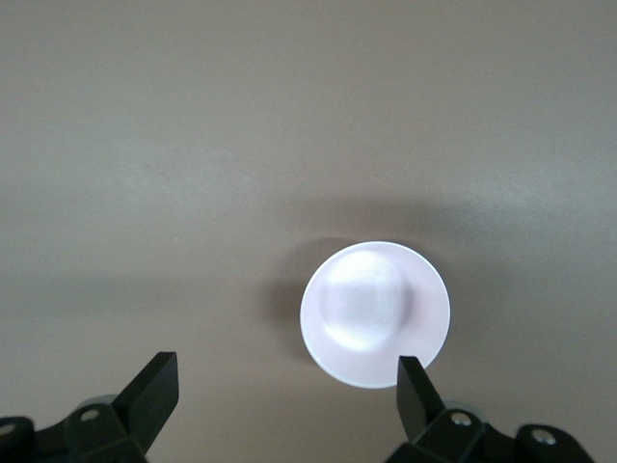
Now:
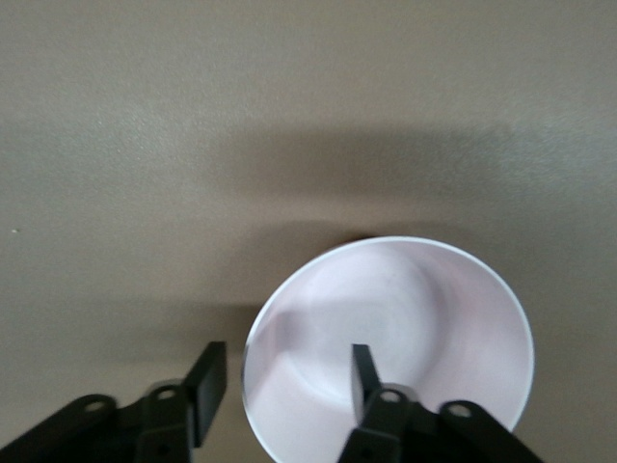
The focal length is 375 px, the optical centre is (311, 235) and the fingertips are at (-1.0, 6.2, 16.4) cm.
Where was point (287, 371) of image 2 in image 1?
[320, 321]
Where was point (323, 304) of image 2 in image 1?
[340, 284]
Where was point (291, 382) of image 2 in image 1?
[321, 328]
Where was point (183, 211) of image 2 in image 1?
[265, 231]
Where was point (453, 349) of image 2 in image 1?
[414, 312]
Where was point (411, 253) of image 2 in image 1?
[389, 255]
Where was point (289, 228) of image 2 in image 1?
[322, 241]
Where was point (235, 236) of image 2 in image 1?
[292, 244]
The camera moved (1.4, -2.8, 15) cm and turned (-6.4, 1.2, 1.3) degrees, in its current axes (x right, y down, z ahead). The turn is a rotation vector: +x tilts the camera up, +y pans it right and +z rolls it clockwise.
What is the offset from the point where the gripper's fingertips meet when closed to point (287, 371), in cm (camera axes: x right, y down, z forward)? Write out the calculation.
Match in image 1: (320, 321)
Lens distortion: small
Without the rotation = (320, 321) rotated by (6.4, -1.2, -1.3) degrees = (313, 278)
Disparity in y = 278 - 371 = -93 px
Pixels from centre = 278 - 235 = 43 px
Depth = (focal length × move down - pixels from centre × move ahead) / disparity = (375 × (-2.8) - 43 × 15) / (-93) = (-1050 - 645) / (-93) = -1695 / (-93) = 18.2 cm
Right of the camera = (x - centre x) × depth / focal length = (287 - 311) × 18.2 / 375 = -1.2 cm
Down from the camera = (y - centre y) × depth / focal length = (371 - 235) × 18.2 / 375 = 6.6 cm
From the fingertips = (right, down, depth) - fingertips = (-1.2, 6.6, 18.2) - (-1.0, 6.2, 16.4) = (-0.2, 0.4, 1.8) cm
Would the fingertips close on that exact spot? no
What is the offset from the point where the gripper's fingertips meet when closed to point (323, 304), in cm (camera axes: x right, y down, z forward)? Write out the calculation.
Match in image 1: (340, 284)
Lens distortion: small
Without the rotation = (340, 284) rotated by (6.4, -1.2, -1.3) degrees = (333, 241)
Disparity in y = 241 - 304 = -63 px
Pixels from centre = 241 - 235 = 6 px
Depth = (focal length × move down - pixels from centre × move ahead) / disparity = (375 × (-2.8) - 6 × 15) / (-63) = (-1050 - 90) / (-63) = -1140 / (-63) = 18.1 cm
Right of the camera = (x - centre x) × depth / focal length = (323 - 311) × 18.1 / 375 = 0.6 cm
Down from the camera = (y - centre y) × depth / focal length = (304 - 235) × 18.1 / 375 = 3.3 cm
From the fingertips = (right, down, depth) - fingertips = (0.6, 3.3, 18.1) - (-1.0, 6.2, 16.4) = (1.6, -2.9, 1.7) cm
Would the fingertips close on that exact spot? no
